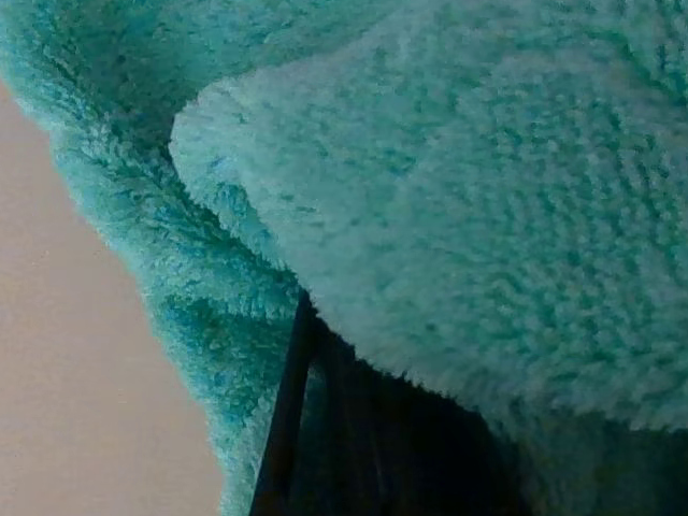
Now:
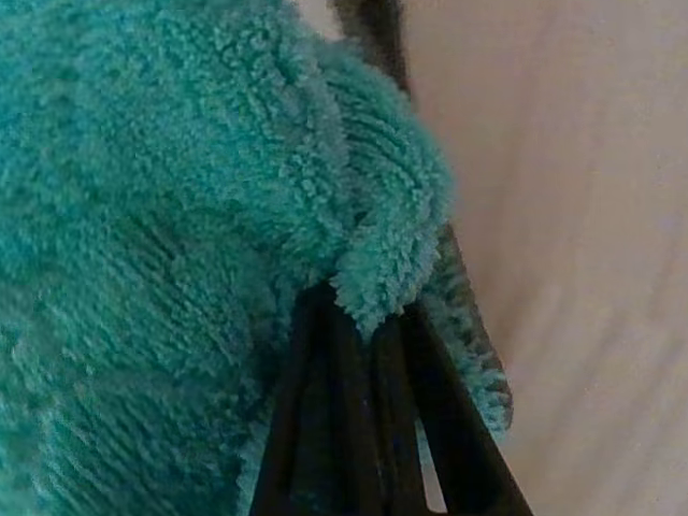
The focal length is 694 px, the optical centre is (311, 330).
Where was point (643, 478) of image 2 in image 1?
out of view
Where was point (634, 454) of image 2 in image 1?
out of view
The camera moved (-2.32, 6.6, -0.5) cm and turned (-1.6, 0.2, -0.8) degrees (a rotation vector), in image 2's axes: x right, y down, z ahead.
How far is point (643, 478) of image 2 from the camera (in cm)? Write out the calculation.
Same point in image 1: out of view, so can't triangulate
Depth ≈ 14.1 cm
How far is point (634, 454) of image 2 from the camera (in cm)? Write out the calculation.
Same point in image 1: out of view, so can't triangulate
Depth ≈ 14.1 cm
